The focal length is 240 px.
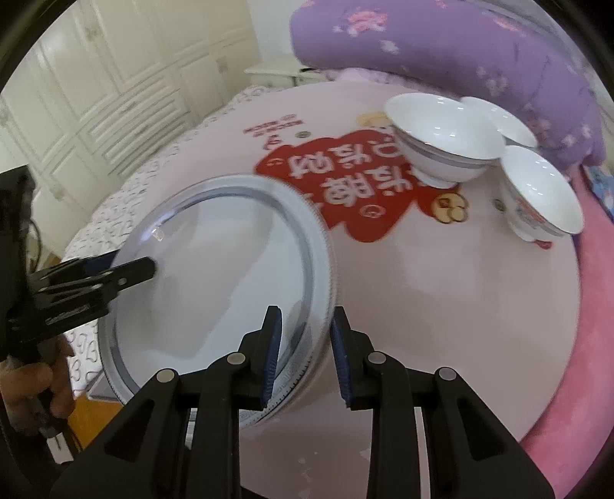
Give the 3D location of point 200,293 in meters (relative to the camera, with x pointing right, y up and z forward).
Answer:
(-0.079, -0.033, 0.170)

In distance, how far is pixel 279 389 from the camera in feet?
0.328

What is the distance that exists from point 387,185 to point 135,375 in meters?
0.290

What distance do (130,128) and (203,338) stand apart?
1.783 m

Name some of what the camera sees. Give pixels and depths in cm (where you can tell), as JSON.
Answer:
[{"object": "pink blanket", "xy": [591, 345]}, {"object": "large white plate", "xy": [215, 276], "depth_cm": 17.4}, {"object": "round pink table", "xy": [460, 291], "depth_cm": 15.7}]

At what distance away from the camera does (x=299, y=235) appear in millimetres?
155

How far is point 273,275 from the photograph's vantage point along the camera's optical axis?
161 millimetres

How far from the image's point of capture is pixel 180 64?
113.6cm

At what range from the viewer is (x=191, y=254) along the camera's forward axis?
0.605 ft

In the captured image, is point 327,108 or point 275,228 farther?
point 327,108

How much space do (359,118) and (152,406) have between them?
36.8 cm

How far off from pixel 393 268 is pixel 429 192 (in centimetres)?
9.9

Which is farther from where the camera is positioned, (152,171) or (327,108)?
(152,171)

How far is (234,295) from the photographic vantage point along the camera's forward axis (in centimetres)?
16.4

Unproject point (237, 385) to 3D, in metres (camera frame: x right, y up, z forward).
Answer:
(-0.021, -0.044, 0.067)

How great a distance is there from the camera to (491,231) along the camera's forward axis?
0.583ft

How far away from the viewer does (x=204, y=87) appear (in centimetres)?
139.5

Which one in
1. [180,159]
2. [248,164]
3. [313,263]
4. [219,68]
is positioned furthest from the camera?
[219,68]
